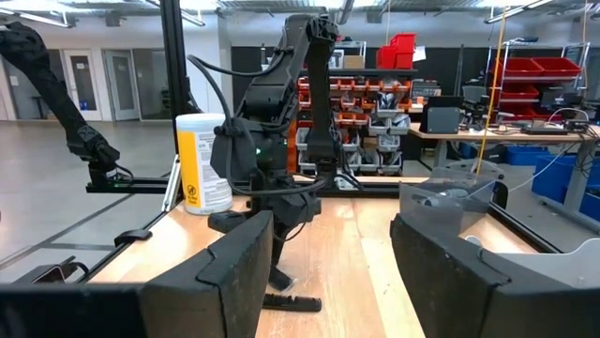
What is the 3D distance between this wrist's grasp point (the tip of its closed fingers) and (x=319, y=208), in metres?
0.349

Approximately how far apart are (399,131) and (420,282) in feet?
7.797

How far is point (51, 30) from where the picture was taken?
5.028 m

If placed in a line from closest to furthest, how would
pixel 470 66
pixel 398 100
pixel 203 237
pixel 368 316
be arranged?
1. pixel 368 316
2. pixel 203 237
3. pixel 398 100
4. pixel 470 66

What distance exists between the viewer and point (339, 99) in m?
2.428

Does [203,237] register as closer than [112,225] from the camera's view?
Yes

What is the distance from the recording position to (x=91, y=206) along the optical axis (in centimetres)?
309.9

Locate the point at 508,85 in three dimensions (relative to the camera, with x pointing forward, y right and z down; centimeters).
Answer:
(445.6, 305.8, -125.6)

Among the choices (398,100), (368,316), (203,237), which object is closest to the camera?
(368,316)

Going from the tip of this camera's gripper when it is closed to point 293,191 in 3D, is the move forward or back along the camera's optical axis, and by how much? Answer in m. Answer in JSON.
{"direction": "forward", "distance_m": 0.303}

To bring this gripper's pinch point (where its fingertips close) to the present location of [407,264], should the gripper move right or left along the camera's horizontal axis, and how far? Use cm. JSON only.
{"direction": "right", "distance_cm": 2.1}

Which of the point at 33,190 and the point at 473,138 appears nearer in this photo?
the point at 473,138

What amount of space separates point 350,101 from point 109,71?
481.2cm

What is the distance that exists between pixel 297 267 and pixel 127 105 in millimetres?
5983

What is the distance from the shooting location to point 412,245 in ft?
0.287

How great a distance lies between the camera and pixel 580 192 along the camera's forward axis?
8.306 feet

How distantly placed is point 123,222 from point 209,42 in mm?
3560

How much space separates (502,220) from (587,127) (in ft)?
8.080

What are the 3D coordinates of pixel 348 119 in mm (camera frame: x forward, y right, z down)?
(2446, 368, -410)

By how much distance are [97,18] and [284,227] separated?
6284 millimetres

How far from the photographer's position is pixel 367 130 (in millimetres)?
2427

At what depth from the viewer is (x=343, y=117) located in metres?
2.457

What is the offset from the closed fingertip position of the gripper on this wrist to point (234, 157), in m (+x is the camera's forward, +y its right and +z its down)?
(0.263, -0.094, -0.035)

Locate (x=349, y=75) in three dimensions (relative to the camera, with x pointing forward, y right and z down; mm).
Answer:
(2379, 366, -746)

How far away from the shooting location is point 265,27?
5.049 meters

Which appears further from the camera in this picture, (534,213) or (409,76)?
(534,213)

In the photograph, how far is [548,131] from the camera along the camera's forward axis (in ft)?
7.516
